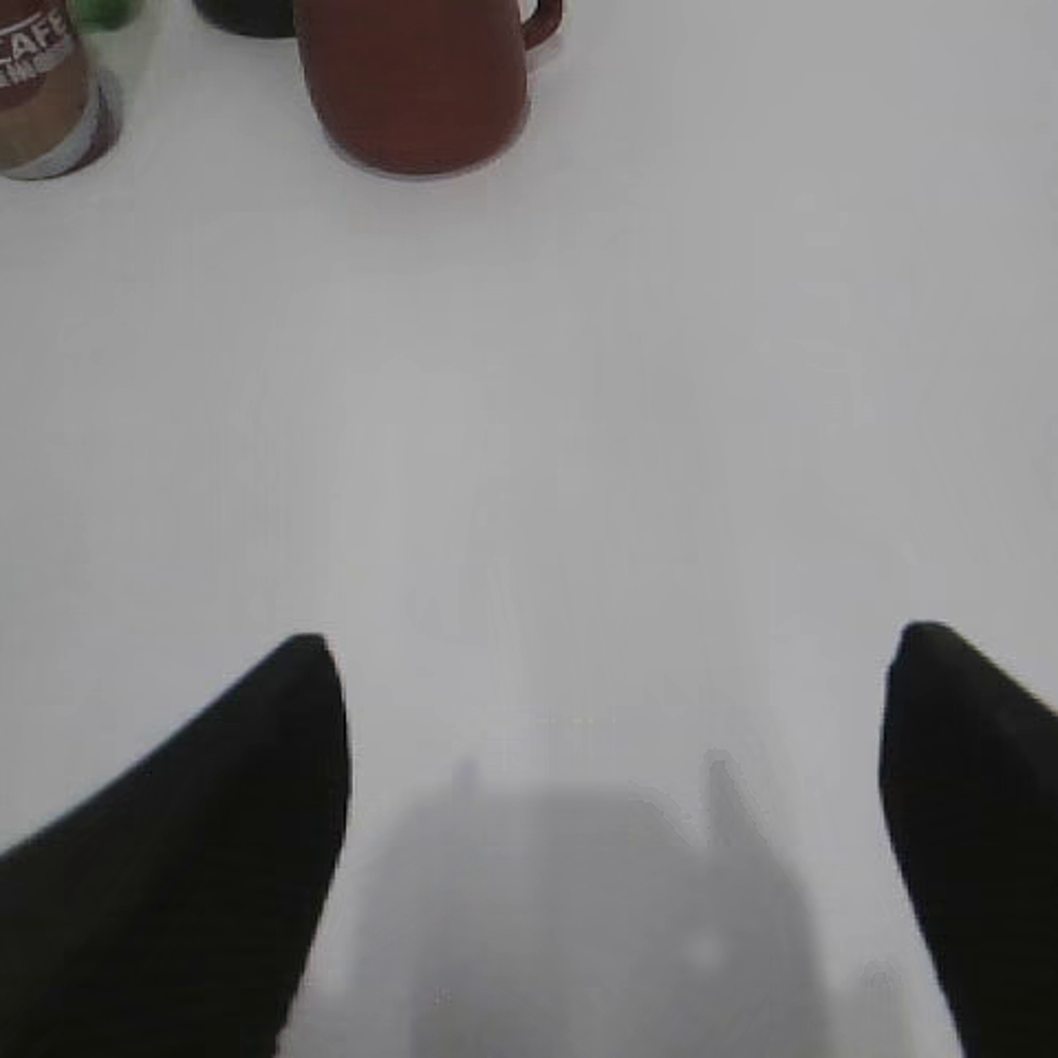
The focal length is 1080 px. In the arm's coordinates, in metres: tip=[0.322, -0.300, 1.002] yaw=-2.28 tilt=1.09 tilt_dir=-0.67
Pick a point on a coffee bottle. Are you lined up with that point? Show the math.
Coffee bottle: at (20, 89)
Going straight down, the gripper lands at: (661, 1012)
Offset right in the picture ≈ -0.184 m
Offset up in the picture ≈ 0.251 m
Picture right, in the arm's axes = (cos(yaw), sin(yaw)) = (cos(-2.28), sin(-2.28)) = (-0.651, -0.759)
Picture up, in the arm's axes = (-sin(yaw), cos(yaw)) = (0.759, -0.651)
Move = offset right × picture right + offset up × picture up = -0.184 × (-0.651, -0.759) + 0.251 × (0.759, -0.651) = (0.310, -0.024) m
Target = tip + move = (0.322, -0.300) + (0.310, -0.024) = (0.632, -0.324) m
Distance to move = √(0.310² + (-0.024)²) = 0.311 m
Lined up (within 0.02 m)? 0.311 ≥ 0.02, so no
